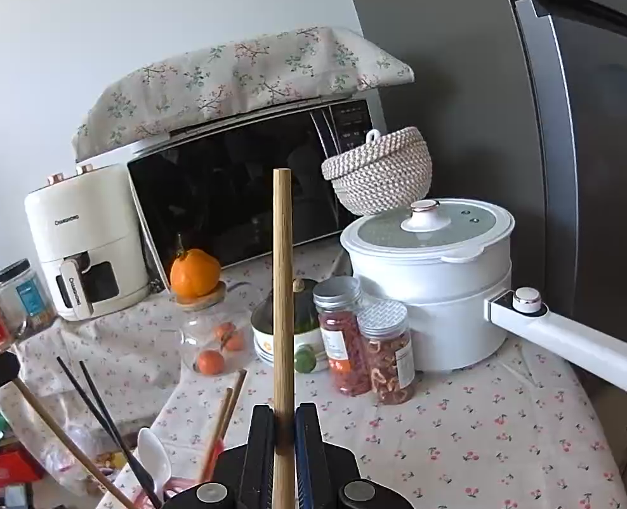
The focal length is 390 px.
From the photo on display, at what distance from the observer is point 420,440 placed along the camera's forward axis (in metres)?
0.39

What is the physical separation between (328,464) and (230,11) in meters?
1.05

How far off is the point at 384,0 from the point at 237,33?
371mm

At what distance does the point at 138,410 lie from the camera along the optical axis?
70.6 centimetres

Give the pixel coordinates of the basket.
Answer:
(173, 489)

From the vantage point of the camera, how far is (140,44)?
816 millimetres

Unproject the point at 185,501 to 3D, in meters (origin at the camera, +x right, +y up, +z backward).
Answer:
(-0.026, -0.050, -0.065)

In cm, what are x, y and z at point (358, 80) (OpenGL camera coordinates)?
(8.3, 31.3, -64.7)

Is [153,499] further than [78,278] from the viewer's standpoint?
No

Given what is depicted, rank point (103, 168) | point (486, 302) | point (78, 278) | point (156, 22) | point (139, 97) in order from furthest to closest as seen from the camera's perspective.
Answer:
point (156, 22) > point (103, 168) > point (78, 278) > point (139, 97) > point (486, 302)

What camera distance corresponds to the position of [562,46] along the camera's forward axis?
16.81 inches

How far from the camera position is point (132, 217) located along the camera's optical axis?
74.1 cm

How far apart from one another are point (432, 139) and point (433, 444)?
2.195ft

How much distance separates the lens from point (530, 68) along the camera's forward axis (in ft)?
1.65

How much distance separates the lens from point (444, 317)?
0.44 m

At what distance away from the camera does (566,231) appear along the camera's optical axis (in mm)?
536

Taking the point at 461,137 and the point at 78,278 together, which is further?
the point at 461,137

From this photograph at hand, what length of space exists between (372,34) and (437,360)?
83.6cm
